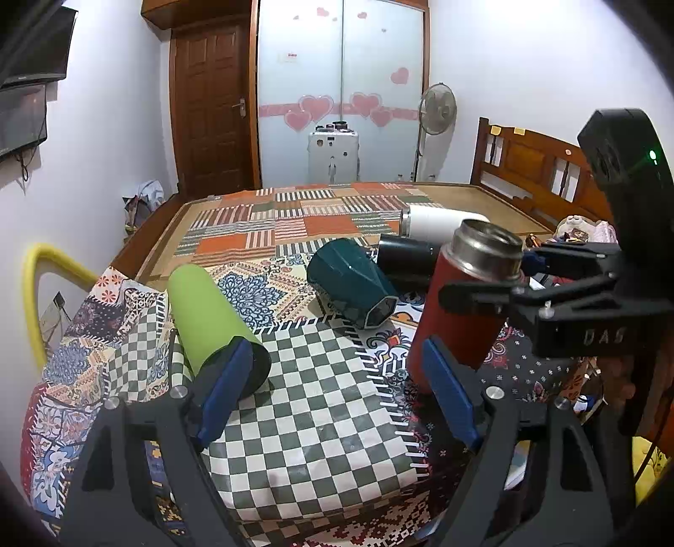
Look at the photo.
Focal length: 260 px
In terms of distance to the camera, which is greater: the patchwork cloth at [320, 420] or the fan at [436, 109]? fan
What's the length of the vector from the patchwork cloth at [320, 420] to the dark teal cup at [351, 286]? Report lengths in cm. 13.0
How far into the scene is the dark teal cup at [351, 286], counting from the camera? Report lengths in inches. 10.0
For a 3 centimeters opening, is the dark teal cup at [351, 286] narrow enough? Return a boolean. false
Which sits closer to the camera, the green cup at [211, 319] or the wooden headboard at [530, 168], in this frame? green cup
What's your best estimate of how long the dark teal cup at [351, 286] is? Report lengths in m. 0.103
